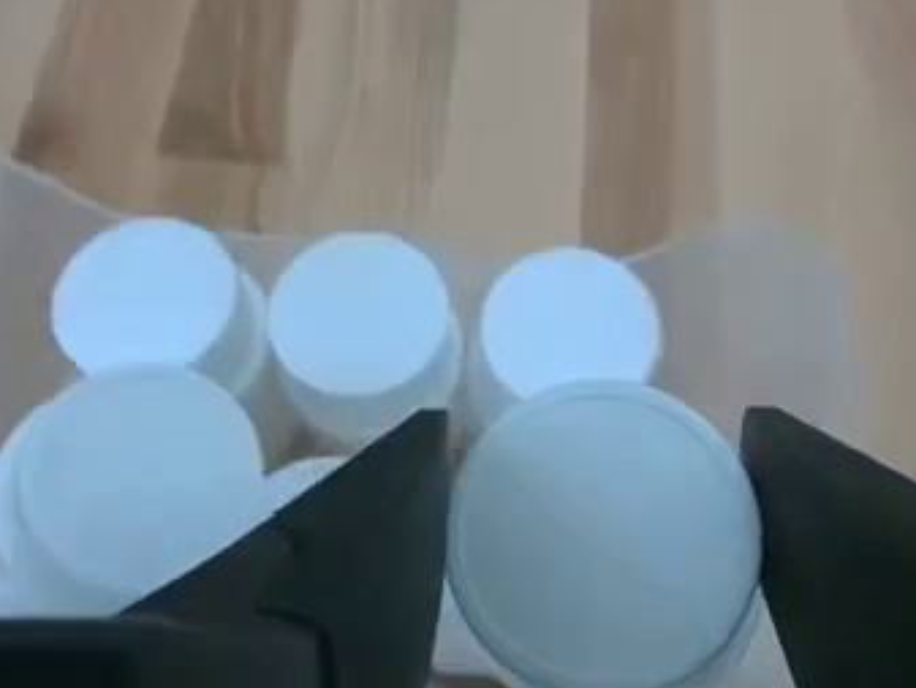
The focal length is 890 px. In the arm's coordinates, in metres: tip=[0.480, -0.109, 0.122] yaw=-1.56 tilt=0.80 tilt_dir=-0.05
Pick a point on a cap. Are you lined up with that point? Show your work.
Cap: pixel (604, 512)
Where the gripper would land if it went straight down: (597, 442)
Gap right in the picture ~ 0.000 m
Gap up in the picture ~ -0.010 m
Picture right, in the arm's axes = (cos(yaw), sin(yaw)) = (cos(-1.56), sin(-1.56)) = (0.011, -1.000)
Picture up, in the arm's axes = (-sin(yaw), cos(yaw)) = (1.000, 0.011)
Move = gap right * picture right + gap up * picture up = 0.000 * (0.011, -1.000) + (-0.010) * (1.000, 0.011) = (-0.010, 0.000) m
Target = tip + move = (0.480, -0.109) + (-0.010, 0.000) = (0.470, -0.109) m
Distance to move = sqrt((-0.010)**2 + 0.000**2) = 0.010 m
Lined up (within 0.02 m)? 0.010 < 0.02, so yes
